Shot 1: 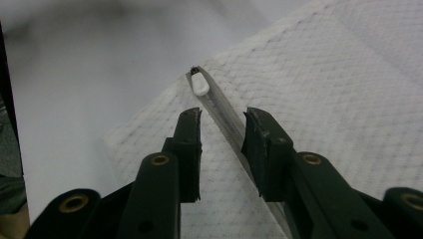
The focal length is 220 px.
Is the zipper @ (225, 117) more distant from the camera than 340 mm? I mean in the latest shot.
no
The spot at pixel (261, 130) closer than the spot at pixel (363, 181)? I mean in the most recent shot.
yes
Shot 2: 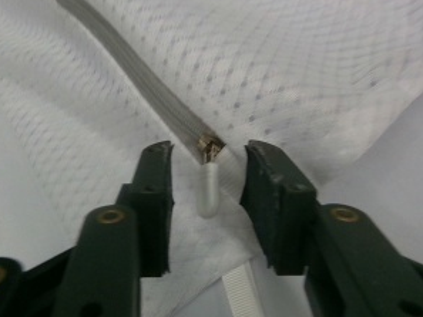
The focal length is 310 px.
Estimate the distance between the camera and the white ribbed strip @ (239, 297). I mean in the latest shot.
Estimated at 100 mm.
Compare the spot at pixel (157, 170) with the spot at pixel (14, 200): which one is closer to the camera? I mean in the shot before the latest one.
The spot at pixel (157, 170), I think.
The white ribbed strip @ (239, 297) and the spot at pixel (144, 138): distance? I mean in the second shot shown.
About 69 mm apart.
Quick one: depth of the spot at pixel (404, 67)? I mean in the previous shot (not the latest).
139 mm, roughly.
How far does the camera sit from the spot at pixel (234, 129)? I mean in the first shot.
About 144 mm.
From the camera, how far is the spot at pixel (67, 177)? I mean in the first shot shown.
Depth: 154 mm.
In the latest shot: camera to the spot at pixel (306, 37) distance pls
Roughly 137 mm from the viewpoint.
